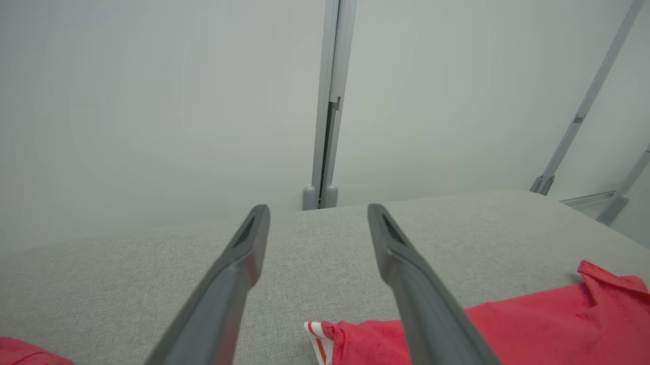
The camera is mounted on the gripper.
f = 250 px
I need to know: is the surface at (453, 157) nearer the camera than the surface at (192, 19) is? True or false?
False.

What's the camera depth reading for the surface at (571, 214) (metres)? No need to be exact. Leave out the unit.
0.52

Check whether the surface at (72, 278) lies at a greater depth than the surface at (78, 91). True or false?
False.

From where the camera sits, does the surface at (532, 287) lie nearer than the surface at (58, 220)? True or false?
True.

